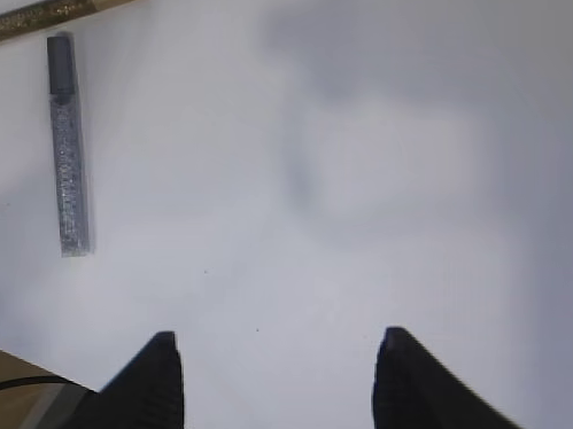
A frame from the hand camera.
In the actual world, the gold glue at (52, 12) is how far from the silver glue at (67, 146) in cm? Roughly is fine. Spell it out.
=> eight centimetres
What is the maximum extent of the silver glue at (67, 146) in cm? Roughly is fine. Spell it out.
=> thirteen centimetres
